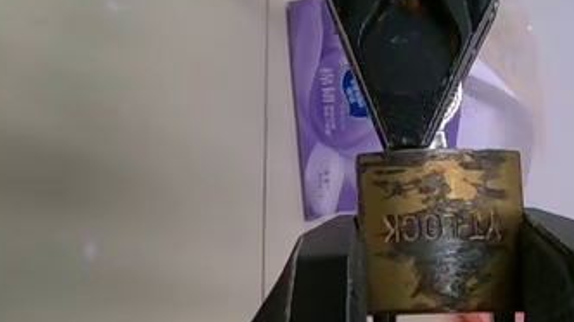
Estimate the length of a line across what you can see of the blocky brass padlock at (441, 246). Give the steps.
True span ≈ 2.3 cm
Endpoints: (440, 149), (442, 312)
Apparent span = √((442 - 440)² + (312 - 149)²) = 163 px
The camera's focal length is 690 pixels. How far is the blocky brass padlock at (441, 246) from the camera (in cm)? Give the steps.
Distance = focal length · true span / apparent span = 690 · 2.3 / 163 = 9.7 cm
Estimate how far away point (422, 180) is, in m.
0.10
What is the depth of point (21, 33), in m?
0.21
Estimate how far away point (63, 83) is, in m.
0.22
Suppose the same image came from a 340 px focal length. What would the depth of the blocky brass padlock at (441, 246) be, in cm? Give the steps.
Distance = focal length · true span / apparent span = 340 · 2.3 / 163 = 4.8 cm
